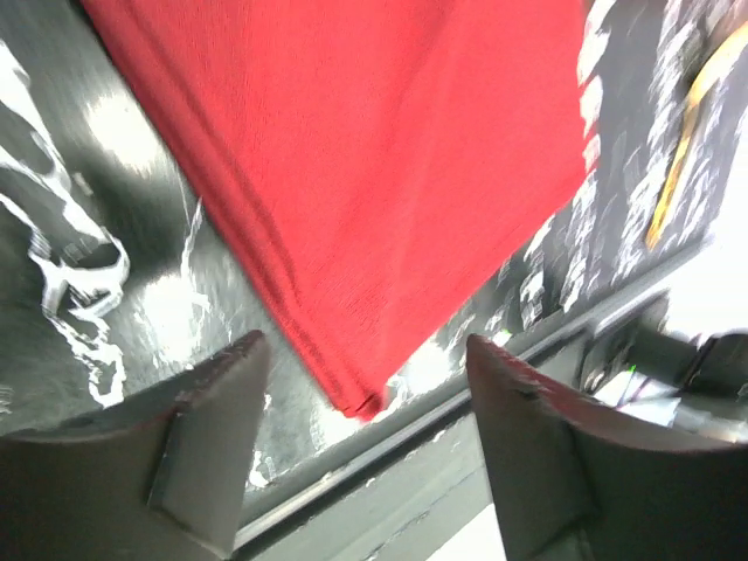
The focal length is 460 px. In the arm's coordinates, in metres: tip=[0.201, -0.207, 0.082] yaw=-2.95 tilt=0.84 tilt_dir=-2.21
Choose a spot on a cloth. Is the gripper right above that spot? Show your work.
Cloth: pixel (372, 149)
Where the gripper would land: (275, 289)
Error right in the picture: about 0.052 m
Error up in the picture: about 0.056 m
Picture right, in the arm's axes = (cos(yaw), sin(yaw)) = (cos(-2.95), sin(-2.95)) = (-0.982, -0.190)
Picture up, in the arm's axes = (-sin(yaw), cos(yaw)) = (0.190, -0.982)
Move = error right * picture right + error up * picture up = 0.052 * (-0.982, -0.190) + 0.056 * (0.190, -0.982) = (-0.040, -0.065) m
Target = tip + move = (0.201, -0.207) + (-0.040, -0.065) = (0.161, -0.272) m
Length of the move = sqrt((-0.040)^2 + (-0.065)^2) = 0.076 m
Lined up (within 0.02 m)? 0.076 >= 0.02, so no
